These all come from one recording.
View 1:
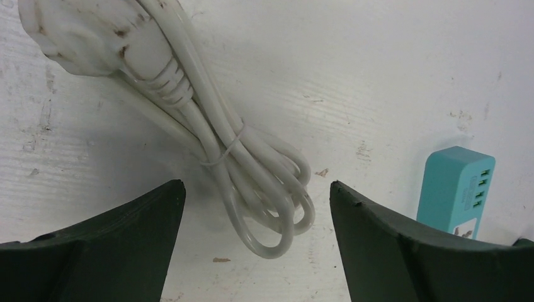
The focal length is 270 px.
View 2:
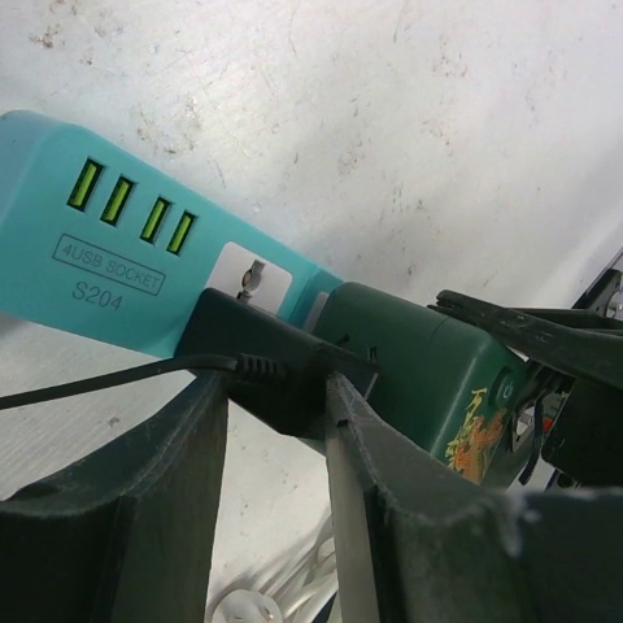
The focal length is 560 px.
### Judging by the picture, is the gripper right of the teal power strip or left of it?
right

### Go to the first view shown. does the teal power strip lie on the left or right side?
right

